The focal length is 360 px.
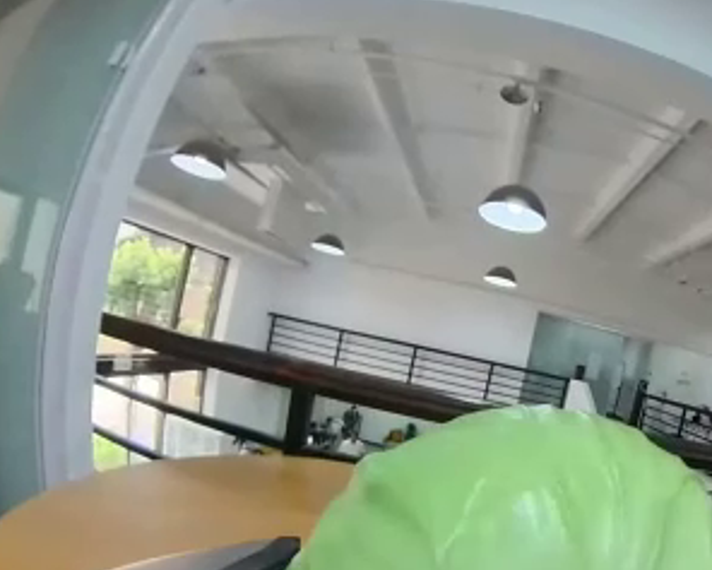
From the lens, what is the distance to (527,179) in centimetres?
486.7

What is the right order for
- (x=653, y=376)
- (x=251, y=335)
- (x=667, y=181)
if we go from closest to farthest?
(x=667, y=181)
(x=653, y=376)
(x=251, y=335)

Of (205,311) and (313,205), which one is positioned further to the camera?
(205,311)

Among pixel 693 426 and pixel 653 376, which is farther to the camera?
pixel 653 376

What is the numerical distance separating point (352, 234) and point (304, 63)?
392.6cm

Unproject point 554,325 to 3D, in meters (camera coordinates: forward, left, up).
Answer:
(5.864, -3.533, -0.665)

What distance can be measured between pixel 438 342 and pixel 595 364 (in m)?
3.016

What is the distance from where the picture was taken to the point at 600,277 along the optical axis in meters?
5.643

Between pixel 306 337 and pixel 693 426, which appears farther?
pixel 306 337

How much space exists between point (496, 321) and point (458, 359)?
1.027 meters

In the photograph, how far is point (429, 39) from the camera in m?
1.239

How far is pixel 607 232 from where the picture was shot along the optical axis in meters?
5.167

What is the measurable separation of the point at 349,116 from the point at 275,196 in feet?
4.258

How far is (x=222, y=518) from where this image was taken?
1.927ft

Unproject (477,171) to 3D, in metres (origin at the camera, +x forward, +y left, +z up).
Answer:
(5.036, -1.631, 1.680)

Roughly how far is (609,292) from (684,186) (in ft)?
9.399

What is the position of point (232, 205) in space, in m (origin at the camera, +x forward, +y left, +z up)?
(5.638, 1.809, 1.150)

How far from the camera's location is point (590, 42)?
2.979ft

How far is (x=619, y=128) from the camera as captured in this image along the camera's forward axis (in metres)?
3.096

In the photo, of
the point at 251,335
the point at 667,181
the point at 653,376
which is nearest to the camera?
the point at 667,181

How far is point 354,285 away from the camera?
7299mm

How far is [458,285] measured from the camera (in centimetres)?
664.6

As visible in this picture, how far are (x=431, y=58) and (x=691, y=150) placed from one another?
2.782 m
